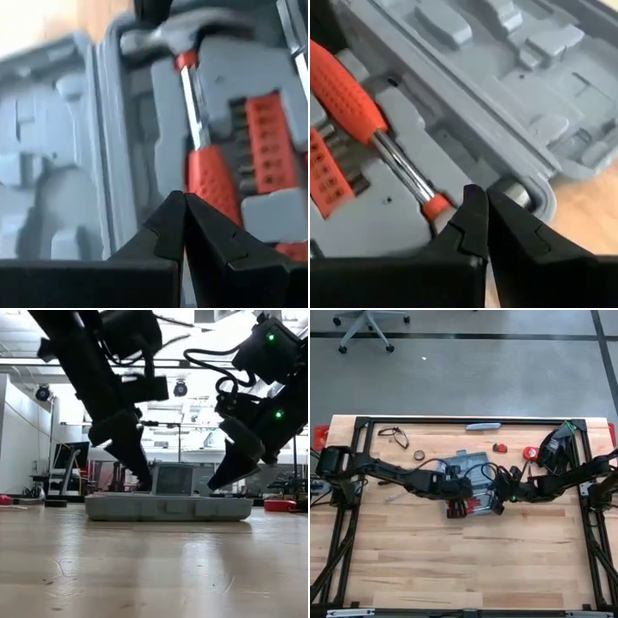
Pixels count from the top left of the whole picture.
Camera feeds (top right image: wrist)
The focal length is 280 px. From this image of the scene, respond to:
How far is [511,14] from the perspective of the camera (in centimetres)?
20.1

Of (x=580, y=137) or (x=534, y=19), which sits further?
(x=534, y=19)

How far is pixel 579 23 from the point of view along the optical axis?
0.653 ft

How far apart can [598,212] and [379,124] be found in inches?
5.01

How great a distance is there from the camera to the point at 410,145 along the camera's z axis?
0.470 feet

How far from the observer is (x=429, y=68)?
0.526 ft

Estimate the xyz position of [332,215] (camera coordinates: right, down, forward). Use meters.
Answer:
(-0.062, 0.029, 0.130)

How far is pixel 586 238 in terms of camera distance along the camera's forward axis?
0.144 m

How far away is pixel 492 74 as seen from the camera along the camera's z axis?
0.594ft

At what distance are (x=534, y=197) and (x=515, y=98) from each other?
0.222ft

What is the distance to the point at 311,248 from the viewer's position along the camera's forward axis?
124 mm

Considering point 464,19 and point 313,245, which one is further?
point 464,19

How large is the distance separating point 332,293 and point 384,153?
111mm

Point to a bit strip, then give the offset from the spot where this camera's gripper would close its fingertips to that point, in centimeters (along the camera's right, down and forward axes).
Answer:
(317, 171), offset (-8.5, -1.0, 3.1)

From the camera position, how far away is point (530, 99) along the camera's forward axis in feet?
0.556

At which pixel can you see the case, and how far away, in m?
(591, 111), 0.169 m

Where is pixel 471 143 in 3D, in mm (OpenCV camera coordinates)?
(4, -6, 146)

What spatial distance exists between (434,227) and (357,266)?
94 millimetres
